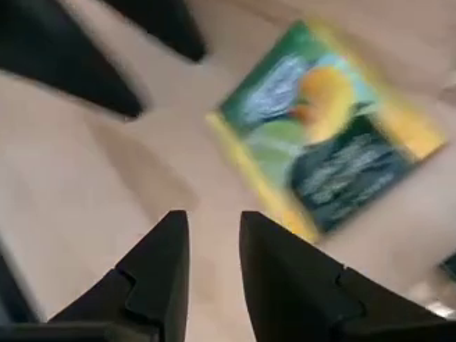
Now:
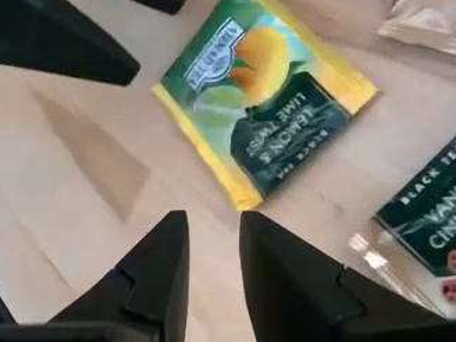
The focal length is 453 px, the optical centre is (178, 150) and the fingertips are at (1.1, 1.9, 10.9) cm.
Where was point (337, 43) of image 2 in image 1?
[403, 89]
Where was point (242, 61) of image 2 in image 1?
[303, 98]
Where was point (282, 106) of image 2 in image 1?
[343, 146]
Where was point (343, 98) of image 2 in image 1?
[409, 144]
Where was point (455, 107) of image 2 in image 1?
out of view
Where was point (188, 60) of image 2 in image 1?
[248, 91]
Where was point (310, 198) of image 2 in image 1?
[372, 240]
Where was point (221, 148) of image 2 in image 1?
[277, 182]
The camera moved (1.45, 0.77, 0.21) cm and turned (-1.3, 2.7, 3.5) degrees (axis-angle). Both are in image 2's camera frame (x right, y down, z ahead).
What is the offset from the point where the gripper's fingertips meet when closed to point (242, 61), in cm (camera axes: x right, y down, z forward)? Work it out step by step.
Same point in image 1: (303, 98)
Lens distortion: small
Without the rotation = (303, 98) rotated by (1.3, -2.7, -3.5) degrees = (277, 81)
Disparity in x = 277 - 242 = 35 px
Pixels from centre = 277 - 178 = 99 px
Depth = (focal length * move right - pixels from centre * move ahead) / disparity = (453 * 1.45 - 99 * 0.21) / 35 = (656.85 - 20.79) / 35 = 636.06 / 35 = 18.2 cm
Right of the camera = (x - centre x) * depth / focal length = (242 - 178) * 18.2 / 453 = 2.6 cm
Down from the camera = (y - centre y) * depth / focal length = (61 - 150) * 18.2 / 453 = -3.6 cm
Offset = (right, down, depth) - fingertips = (2.6, -3.6, 18.2) - (1.1, 1.9, 10.9) = (1.5, -5.5, 7.3) cm
If I closed now, would that point be between the fingertips? no
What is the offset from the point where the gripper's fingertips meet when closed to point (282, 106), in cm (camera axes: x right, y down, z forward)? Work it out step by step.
Same point in image 1: (343, 146)
Lens distortion: small
Without the rotation = (343, 146) rotated by (1.3, -2.7, -3.5) degrees = (318, 127)
Disparity in x = 318 - 282 = 36 px
Pixels from centre = 318 - 178 = 140 px
Depth = (focal length * move right - pixels from centre * move ahead) / disparity = (453 * 1.45 - 140 * 0.21) / 36 = (656.85 - 29.4) / 36 = 627.45 / 36 = 17.4 cm
Right of the camera = (x - centre x) * depth / focal length = (282 - 178) * 17.4 / 453 = 4.0 cm
Down from the camera = (y - centre y) * depth / focal length = (106 - 150) * 17.4 / 453 = -1.7 cm
Offset = (right, down, depth) - fingertips = (4.0, -1.7, 17.4) - (1.1, 1.9, 10.9) = (2.9, -3.6, 6.5) cm
If I closed now, would that point be between the fingertips? no
